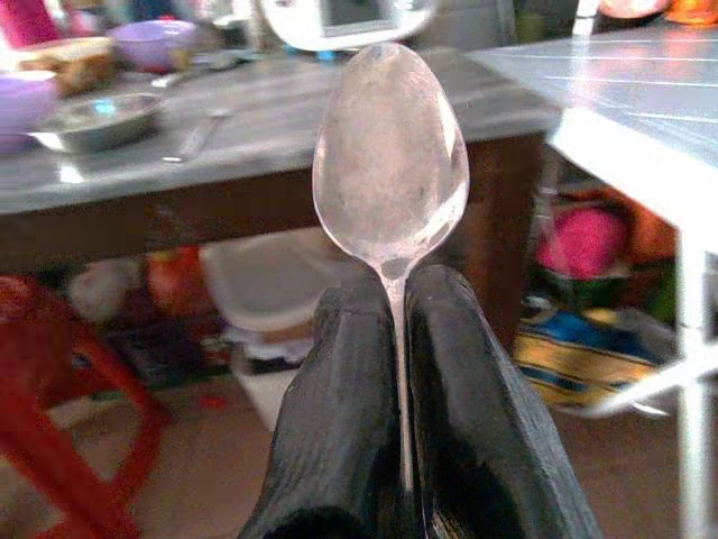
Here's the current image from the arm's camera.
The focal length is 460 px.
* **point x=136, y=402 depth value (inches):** 36.2
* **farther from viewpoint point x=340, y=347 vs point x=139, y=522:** point x=139, y=522
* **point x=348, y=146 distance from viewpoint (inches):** 4.7
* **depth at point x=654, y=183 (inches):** 11.6
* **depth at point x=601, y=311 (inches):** 31.1
